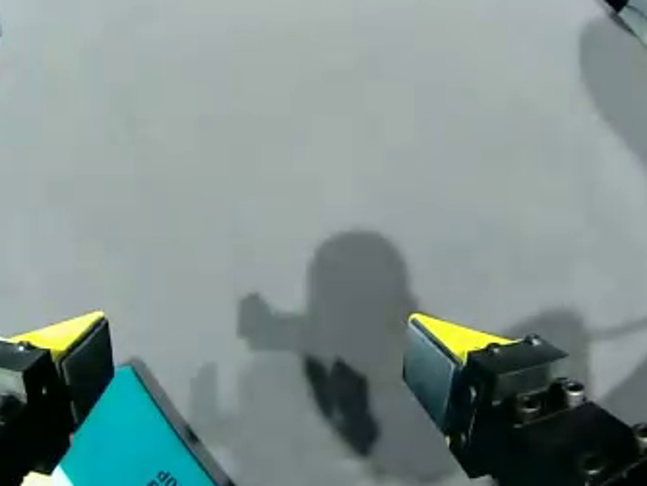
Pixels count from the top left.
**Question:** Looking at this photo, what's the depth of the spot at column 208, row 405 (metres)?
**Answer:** ~0.286 metres

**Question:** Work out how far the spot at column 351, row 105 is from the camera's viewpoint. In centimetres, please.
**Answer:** ~31.8 centimetres

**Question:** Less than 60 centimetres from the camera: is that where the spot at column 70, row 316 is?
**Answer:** yes

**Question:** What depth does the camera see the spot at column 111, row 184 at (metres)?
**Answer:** ~0.309 metres

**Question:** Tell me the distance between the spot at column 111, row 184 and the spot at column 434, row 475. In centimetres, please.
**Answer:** ~35.5 centimetres

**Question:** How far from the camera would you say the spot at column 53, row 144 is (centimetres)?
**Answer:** ~31.3 centimetres

